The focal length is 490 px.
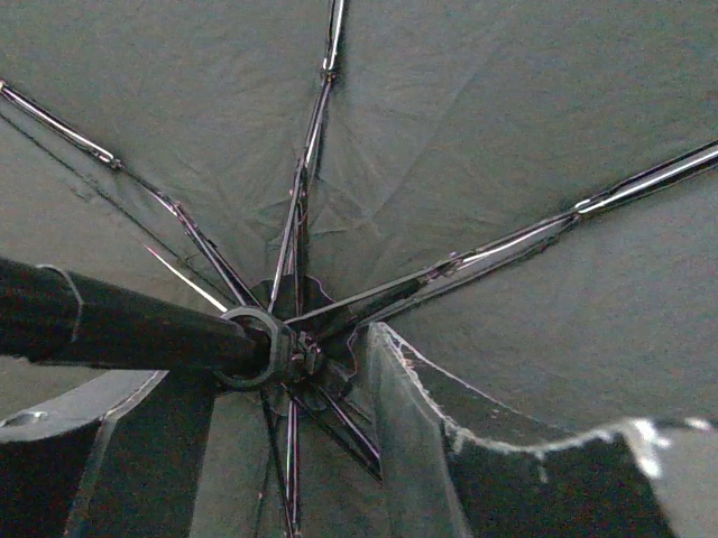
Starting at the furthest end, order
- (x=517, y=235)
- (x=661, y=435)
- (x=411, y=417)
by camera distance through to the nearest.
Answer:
(x=517, y=235) → (x=411, y=417) → (x=661, y=435)

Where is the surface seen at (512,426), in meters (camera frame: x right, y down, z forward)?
(0.022, 0.023, 0.072)

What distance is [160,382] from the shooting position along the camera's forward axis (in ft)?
0.302

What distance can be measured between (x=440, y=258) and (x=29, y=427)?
0.520ft

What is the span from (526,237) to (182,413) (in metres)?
0.147

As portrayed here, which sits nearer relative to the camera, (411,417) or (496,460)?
(496,460)

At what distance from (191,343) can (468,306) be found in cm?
13.2

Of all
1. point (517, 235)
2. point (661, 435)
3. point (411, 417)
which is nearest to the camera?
point (661, 435)

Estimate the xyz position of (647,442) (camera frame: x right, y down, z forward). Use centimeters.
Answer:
(1.9, 1.2, 3.4)

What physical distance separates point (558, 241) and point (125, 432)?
0.177m

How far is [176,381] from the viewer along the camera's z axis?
102 millimetres

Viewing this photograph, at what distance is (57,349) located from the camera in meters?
0.062

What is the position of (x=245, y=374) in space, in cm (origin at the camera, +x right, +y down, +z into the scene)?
(-3.0, 2.7, 12.3)

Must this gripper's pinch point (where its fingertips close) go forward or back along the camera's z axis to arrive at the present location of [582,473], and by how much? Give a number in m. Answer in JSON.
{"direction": "back", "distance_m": 0.107}

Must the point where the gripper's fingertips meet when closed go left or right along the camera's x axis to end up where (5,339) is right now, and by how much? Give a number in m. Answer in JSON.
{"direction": "left", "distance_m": 0.022}

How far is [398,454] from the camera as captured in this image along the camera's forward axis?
9.9cm

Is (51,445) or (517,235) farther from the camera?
(517,235)

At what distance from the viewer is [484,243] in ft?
0.643

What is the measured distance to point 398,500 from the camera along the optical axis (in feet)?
0.327

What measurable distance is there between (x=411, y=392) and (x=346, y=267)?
122mm

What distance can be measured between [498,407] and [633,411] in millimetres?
141

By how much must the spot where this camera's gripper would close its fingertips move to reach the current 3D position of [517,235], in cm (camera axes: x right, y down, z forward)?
(8.2, -3.2, 5.0)

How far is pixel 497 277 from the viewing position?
0.651ft

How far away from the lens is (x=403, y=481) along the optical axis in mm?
96

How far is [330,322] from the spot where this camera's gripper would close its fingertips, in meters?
0.052

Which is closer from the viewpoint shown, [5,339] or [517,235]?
[5,339]

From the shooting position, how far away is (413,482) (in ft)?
0.284
